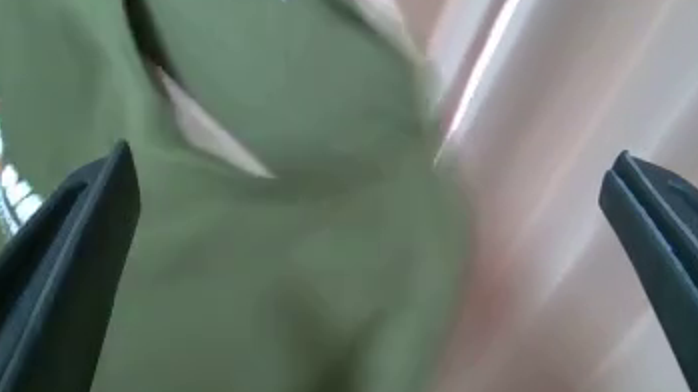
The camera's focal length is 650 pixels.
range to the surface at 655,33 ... 552 mm
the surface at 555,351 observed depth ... 786 mm
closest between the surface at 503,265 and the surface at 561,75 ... The surface at 561,75
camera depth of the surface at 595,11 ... 573 mm
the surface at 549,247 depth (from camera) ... 721 mm
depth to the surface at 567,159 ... 658 mm
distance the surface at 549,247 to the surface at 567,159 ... 113 mm
